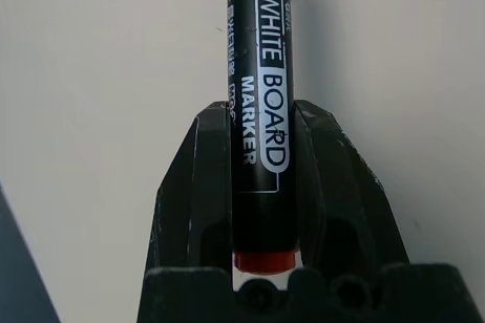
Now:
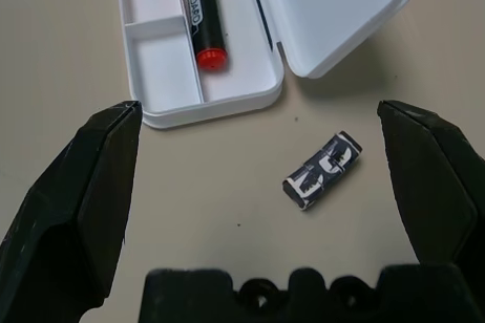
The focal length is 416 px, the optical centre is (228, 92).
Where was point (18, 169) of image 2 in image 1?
out of view
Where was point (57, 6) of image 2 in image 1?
out of view
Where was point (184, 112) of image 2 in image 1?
out of view
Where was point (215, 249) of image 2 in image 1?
[203, 55]
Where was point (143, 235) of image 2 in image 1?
[128, 63]
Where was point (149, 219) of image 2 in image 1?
[130, 47]
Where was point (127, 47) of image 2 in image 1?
out of view
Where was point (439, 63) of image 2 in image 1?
out of view
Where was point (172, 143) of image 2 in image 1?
out of view
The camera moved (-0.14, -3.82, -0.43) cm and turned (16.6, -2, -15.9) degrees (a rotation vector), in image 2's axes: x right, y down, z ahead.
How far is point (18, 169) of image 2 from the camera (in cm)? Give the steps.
Same point in image 1: out of view, so can't triangulate
Depth by eye ≈ 21.5 cm
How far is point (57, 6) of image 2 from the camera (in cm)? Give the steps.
Same point in image 1: out of view, so can't triangulate
Depth by eye ≈ 26.1 cm
